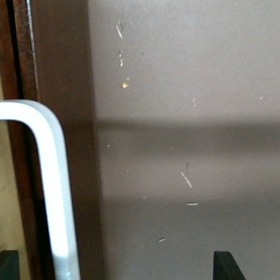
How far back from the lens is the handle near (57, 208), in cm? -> 14 centimeters
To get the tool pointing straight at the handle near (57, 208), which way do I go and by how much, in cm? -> 2 centimeters to the left, 3 centimeters up
